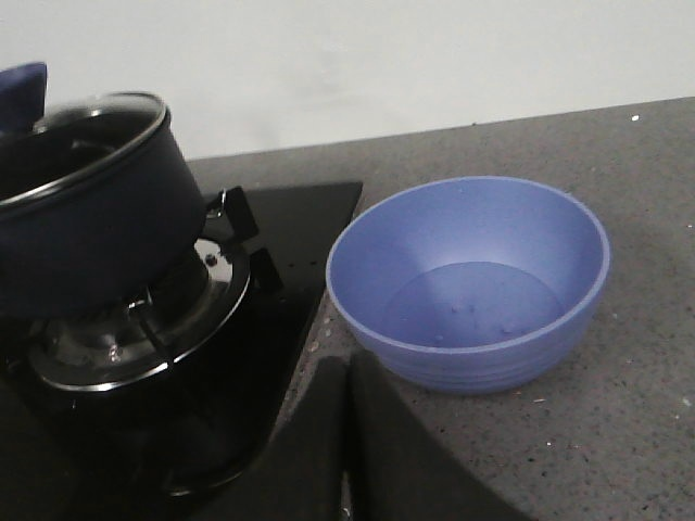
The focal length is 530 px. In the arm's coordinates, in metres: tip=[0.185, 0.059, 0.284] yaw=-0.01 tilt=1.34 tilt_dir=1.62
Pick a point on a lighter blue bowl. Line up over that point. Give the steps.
Lighter blue bowl: pixel (467, 279)
Where the gripper would land: below the picture
Error right in the picture ≈ 0.045 m
Error up in the picture ≈ 0.198 m
Picture right, in the arm's axes = (cos(yaw), sin(yaw)) = (cos(-0.01), sin(-0.01)) = (1.000, -0.010)
Picture up, in the arm's axes = (-sin(yaw), cos(yaw)) = (0.010, 1.000)
Move = error right × picture right + error up × picture up = 0.045 × (1.000, -0.010) + 0.198 × (0.010, 1.000) = (0.047, 0.198) m
Target = tip + move = (0.185, 0.059) + (0.047, 0.198) = (0.232, 0.257) m
Distance to move = √(0.047² + 0.198²) = 0.204 m
Lined up already (within 0.02 m)? 0.204 ≥ 0.02, so no
